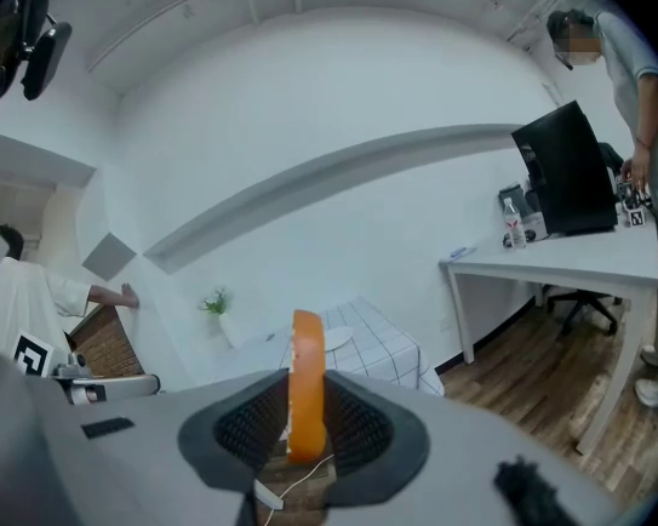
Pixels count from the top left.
* **the point at (344, 272) camera distance:** 972 millimeters
* **farther-by the point at (222, 315) vs the point at (354, 400):** 781 millimeters
* **the point at (213, 212) range from camera:** 822 millimeters
* **Euclidean the point at (221, 219)–the point at (222, 315):** 535 millimeters
* **distance camera to the point at (447, 192):** 1015 millimeters
* **the point at (196, 266) depth value:** 904 millimeters
* **the point at (221, 219) z distance from camera:** 912 millimeters
* **Distance (the point at (354, 400), the point at (196, 266)):** 1140 millimeters
